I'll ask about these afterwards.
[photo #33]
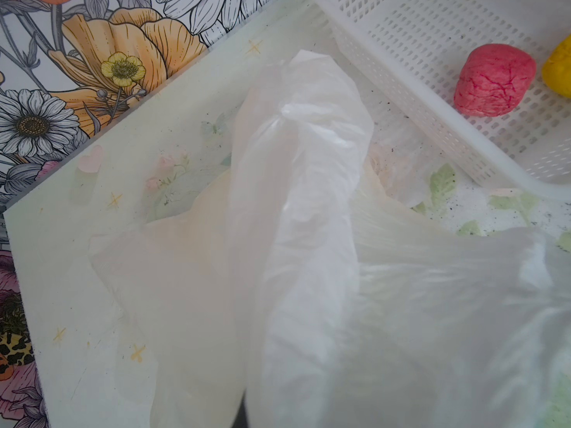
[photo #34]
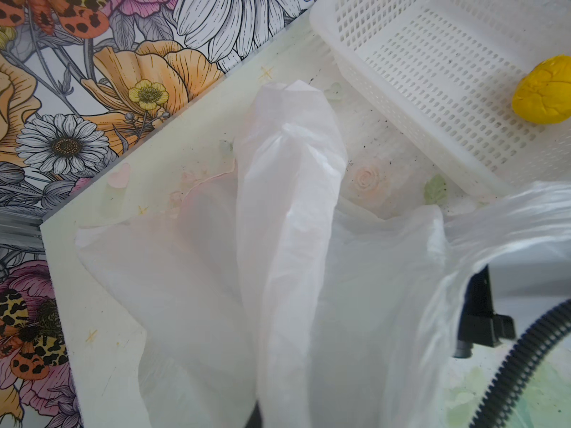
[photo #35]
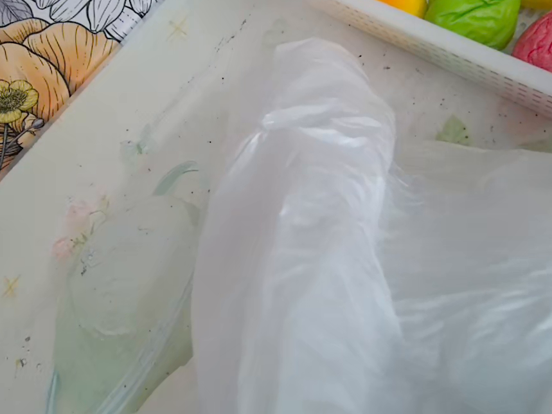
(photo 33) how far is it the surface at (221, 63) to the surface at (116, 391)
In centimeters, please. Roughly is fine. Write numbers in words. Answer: Forty-eight centimetres
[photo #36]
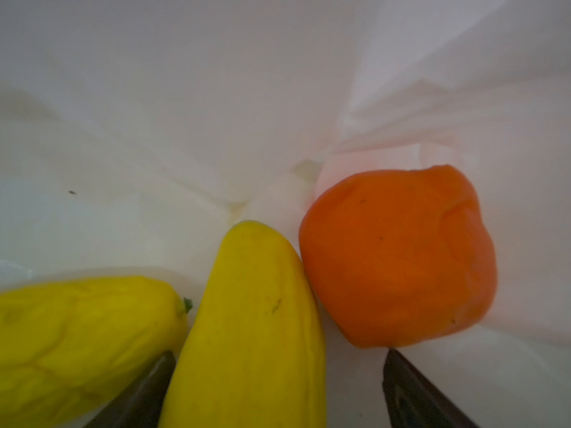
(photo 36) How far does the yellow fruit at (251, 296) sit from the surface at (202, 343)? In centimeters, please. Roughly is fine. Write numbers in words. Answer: Two centimetres
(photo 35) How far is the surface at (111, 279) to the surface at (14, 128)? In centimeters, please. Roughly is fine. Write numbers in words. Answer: Twenty-five centimetres
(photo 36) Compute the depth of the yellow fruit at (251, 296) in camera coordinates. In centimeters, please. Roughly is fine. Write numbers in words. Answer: Nine centimetres
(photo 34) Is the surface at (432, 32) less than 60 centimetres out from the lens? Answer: Yes
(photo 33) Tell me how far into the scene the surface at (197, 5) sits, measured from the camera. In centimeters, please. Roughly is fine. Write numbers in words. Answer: Forty centimetres
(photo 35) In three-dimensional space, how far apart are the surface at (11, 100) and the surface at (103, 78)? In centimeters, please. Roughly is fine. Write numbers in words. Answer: Eleven centimetres
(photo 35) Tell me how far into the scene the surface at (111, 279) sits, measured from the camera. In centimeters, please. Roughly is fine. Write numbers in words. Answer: Forty-six centimetres
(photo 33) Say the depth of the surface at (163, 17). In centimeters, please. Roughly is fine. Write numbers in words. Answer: Thirty-nine centimetres
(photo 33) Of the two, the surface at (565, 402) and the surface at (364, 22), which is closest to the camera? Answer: The surface at (565, 402)
